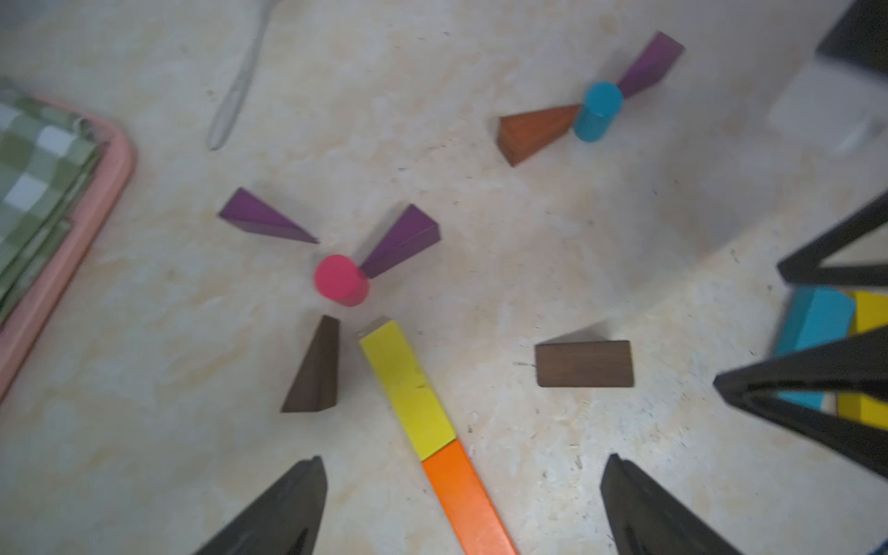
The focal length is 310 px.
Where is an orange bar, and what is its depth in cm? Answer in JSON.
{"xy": [451, 475], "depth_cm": 20.5}
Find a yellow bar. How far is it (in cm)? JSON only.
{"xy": [386, 349], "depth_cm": 21.8}
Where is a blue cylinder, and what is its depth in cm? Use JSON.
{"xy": [602, 102], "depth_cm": 23.2}
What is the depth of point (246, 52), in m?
0.274
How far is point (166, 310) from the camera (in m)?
0.236
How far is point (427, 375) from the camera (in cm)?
22.8
